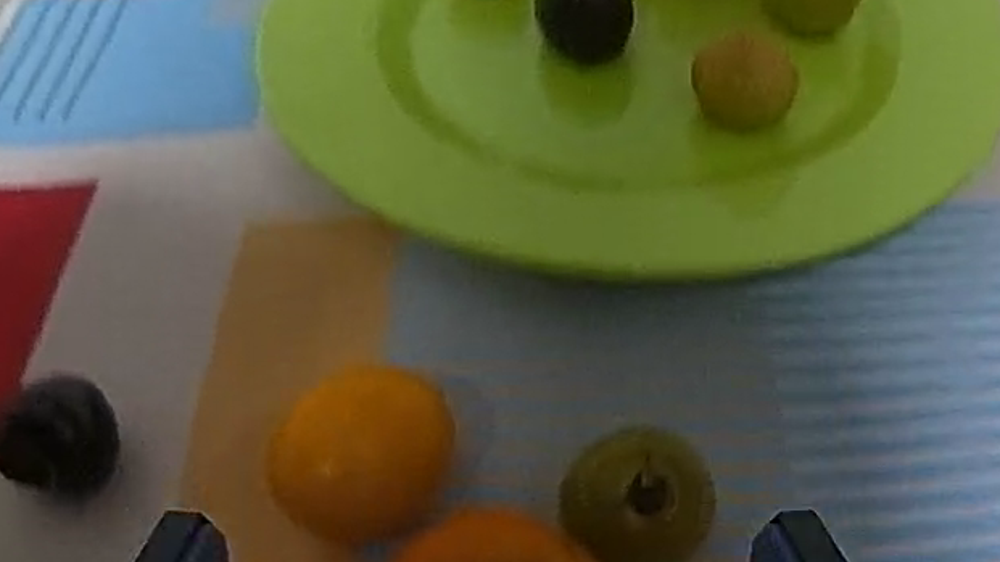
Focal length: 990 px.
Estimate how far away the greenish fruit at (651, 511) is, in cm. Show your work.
Physical span ≈ 2.6 cm
Opposite edges: (587, 447), (693, 553)
Span in pixels = √((693 - 587)² + (553 - 447)²) = 150 px
Depth = focal length × physical span / span in pixels = 990 × 2.6 / 150 = 17.2 cm
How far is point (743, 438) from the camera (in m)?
0.194
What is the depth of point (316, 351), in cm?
22.0
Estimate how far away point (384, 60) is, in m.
0.275
